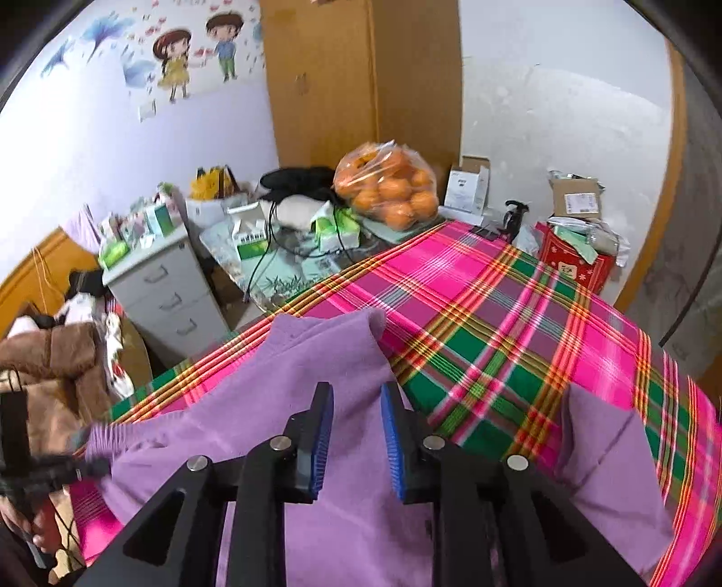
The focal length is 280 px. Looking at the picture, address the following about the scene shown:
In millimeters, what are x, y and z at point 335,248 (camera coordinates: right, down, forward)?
(-54, -162, 641)

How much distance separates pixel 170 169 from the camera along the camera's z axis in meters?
1.017

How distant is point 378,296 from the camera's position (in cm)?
33.6

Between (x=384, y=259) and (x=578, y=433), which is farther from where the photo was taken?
(x=384, y=259)

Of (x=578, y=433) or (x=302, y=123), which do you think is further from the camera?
(x=302, y=123)

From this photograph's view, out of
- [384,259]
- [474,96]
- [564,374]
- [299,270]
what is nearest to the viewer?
[564,374]

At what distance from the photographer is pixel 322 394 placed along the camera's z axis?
0.105m

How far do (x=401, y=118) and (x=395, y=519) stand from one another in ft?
3.571

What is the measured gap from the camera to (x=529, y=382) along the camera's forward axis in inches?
9.16

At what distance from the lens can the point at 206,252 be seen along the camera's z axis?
45.29 inches

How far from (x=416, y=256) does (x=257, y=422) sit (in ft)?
1.016

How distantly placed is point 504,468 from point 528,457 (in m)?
0.177

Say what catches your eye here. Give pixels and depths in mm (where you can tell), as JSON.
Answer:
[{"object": "red box", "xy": [573, 266], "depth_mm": 730}, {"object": "sleeve", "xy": [605, 474]}, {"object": "grey drawer cabinet", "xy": [167, 293], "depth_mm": 934}, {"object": "wooden wardrobe", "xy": [325, 81], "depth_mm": 776}, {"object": "brown coat", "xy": [54, 361]}, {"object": "plaid cloth", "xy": [519, 316], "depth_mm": 298}]

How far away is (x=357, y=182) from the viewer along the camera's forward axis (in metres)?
0.655

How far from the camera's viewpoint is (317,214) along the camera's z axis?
627 millimetres

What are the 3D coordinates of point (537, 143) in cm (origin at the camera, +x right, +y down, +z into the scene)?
(74.1, -71.7, 79.9)

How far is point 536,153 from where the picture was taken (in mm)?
828

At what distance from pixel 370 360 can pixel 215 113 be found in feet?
4.980
